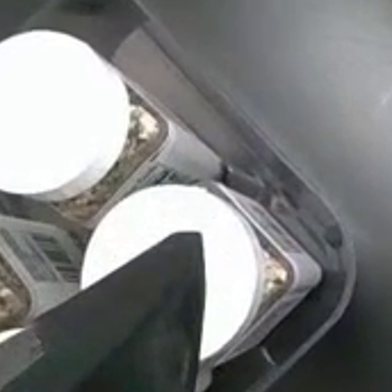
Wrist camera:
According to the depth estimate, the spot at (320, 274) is 10.4 inches from the camera.
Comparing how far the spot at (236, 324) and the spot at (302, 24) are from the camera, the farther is the spot at (302, 24).
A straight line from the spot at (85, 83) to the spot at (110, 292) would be 4.7 inches long.
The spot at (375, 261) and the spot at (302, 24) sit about 4.0 inches from each other.
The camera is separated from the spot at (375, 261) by 11.0 inches.
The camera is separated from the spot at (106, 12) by 12.9 inches.
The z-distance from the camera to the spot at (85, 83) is 7.8 inches.
